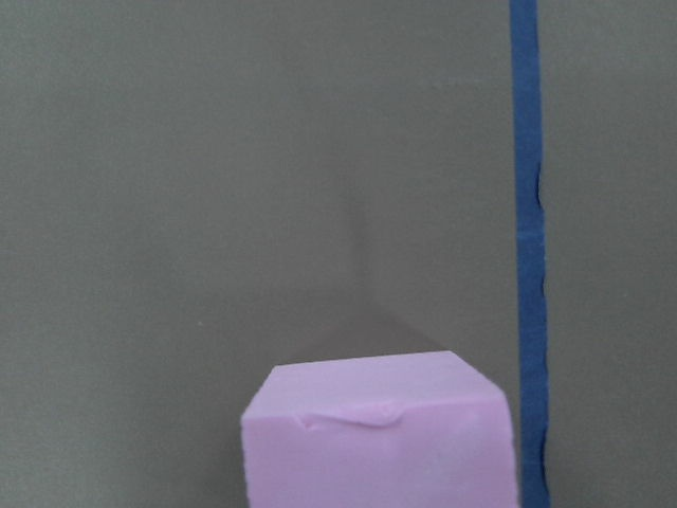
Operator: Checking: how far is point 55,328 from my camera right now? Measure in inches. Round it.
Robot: 7
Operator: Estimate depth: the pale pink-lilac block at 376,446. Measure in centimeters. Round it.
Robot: 11
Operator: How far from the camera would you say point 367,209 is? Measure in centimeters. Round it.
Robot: 18
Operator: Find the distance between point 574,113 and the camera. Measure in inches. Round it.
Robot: 7
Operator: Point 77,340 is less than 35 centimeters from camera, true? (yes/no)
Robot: yes
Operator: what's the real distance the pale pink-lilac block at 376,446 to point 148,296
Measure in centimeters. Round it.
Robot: 11
